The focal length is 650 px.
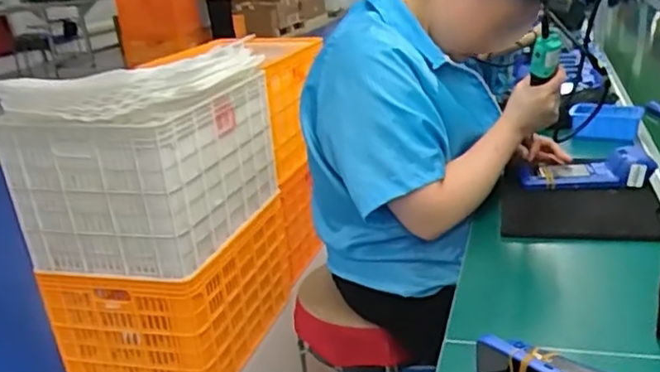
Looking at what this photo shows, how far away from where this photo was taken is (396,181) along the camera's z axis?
3.063 feet

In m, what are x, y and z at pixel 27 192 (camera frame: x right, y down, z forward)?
(-0.724, 0.019, 1.662)

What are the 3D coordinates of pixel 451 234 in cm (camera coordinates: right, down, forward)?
(19.8, 7.9, 104.6)

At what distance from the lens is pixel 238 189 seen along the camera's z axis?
184.6cm

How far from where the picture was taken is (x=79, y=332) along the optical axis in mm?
1786

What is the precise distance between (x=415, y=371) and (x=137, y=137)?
2.617 feet

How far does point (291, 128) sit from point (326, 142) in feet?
4.012

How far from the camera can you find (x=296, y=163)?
2315mm

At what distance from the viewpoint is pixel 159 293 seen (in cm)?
166.1

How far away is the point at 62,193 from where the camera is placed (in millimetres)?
1612

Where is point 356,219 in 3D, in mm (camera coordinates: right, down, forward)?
(45, 55, 1079)

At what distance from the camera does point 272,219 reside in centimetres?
211.2

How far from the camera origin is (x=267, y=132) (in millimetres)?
2007

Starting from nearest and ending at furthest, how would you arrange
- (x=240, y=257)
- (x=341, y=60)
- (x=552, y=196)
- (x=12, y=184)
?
(x=341, y=60) < (x=552, y=196) < (x=12, y=184) < (x=240, y=257)

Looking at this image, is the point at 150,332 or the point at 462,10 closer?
the point at 462,10

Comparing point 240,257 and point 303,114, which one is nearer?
point 303,114

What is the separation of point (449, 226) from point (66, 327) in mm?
1228

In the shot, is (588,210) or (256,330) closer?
(588,210)

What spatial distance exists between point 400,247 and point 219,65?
33.44 inches

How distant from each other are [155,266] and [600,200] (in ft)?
3.492

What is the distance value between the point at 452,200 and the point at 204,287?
893 millimetres

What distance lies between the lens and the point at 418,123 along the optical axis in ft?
3.135

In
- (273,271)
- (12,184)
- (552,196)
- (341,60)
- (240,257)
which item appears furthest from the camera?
(273,271)
